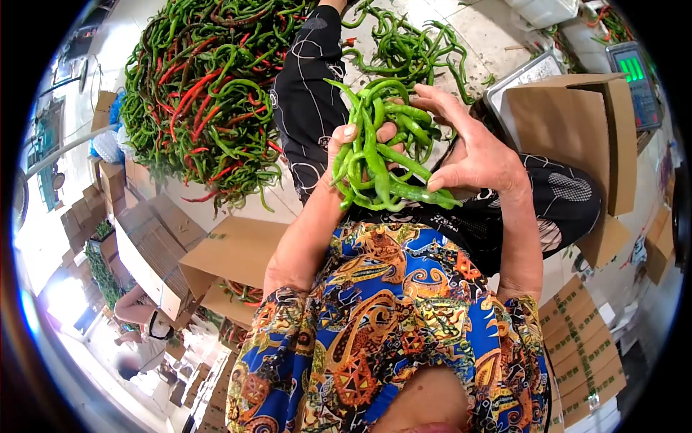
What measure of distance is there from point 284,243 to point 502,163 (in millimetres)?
325

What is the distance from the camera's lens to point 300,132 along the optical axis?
340 mm

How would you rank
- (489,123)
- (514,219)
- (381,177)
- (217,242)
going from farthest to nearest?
(217,242) → (489,123) → (514,219) → (381,177)

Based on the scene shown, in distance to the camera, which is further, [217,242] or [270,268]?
[217,242]

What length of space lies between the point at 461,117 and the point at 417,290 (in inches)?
7.65

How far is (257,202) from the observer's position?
2.501 ft

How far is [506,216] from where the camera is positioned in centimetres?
24.3

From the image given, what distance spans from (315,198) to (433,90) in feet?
0.760

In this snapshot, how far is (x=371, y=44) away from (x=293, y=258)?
57.4cm

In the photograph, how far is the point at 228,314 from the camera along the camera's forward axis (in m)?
0.677

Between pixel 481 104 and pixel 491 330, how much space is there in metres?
0.551

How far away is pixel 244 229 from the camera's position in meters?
0.707

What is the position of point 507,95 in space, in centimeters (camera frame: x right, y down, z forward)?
(38.0, -30.3, 37.7)

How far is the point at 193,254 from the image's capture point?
0.628 meters

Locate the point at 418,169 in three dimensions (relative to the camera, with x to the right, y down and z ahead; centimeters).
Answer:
(6.8, -5.1, 21.8)

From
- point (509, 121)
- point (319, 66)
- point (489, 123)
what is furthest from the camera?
point (489, 123)

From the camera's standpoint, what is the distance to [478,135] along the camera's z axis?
192 mm

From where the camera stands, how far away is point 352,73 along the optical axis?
516 millimetres

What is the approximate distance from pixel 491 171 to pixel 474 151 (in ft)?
0.088

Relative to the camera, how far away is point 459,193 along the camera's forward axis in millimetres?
626

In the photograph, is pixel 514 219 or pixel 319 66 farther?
pixel 319 66

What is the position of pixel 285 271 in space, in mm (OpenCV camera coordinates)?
(-109, 85, 341)

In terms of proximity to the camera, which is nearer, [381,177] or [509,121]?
[381,177]
